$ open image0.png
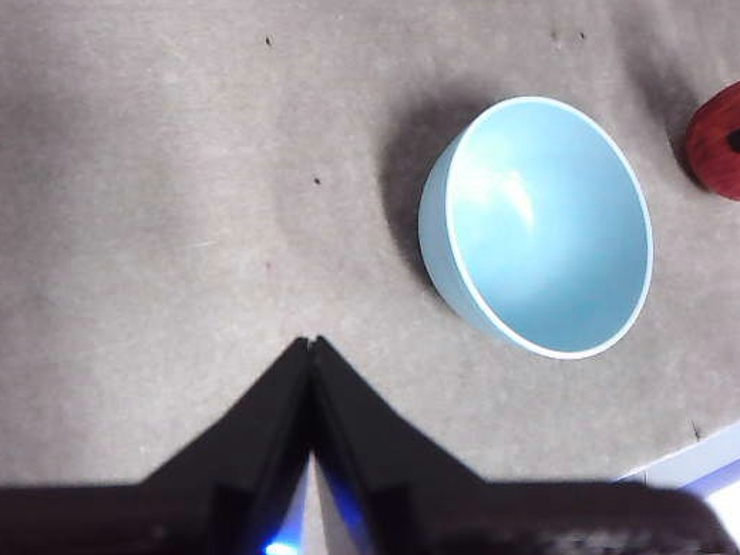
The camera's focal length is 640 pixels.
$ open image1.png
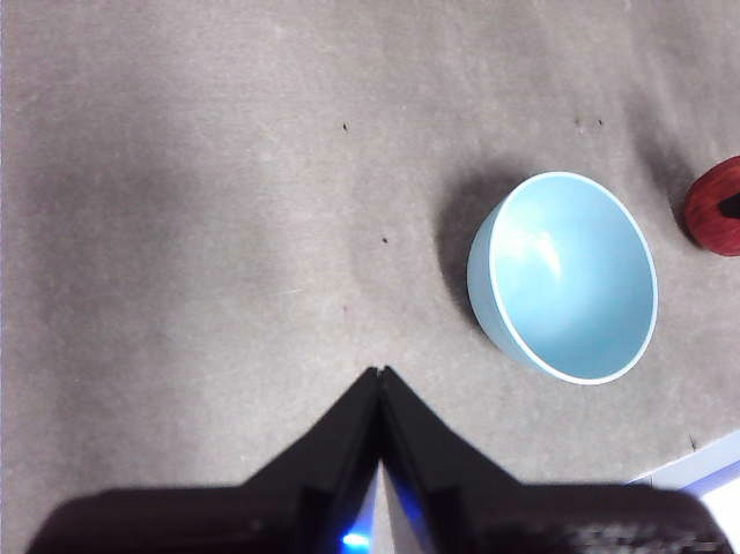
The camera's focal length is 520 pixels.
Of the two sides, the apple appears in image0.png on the right.
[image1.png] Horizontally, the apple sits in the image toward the right.
